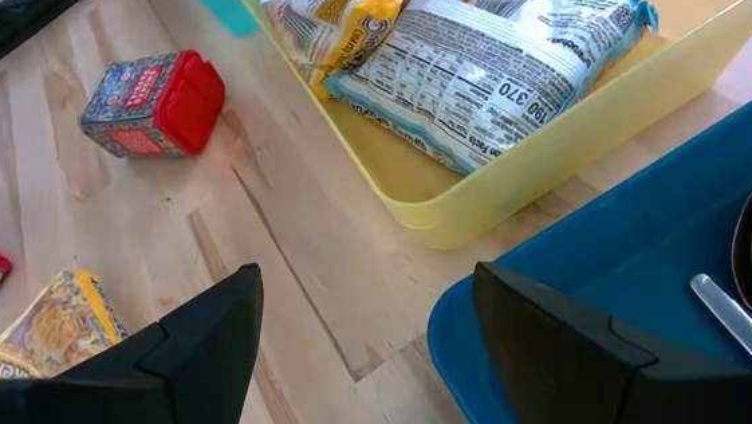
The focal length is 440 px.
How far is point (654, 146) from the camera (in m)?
0.205
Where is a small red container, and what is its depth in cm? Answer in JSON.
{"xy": [154, 102], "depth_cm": 28.6}
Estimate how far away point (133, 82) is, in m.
0.310
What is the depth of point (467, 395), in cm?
13.6
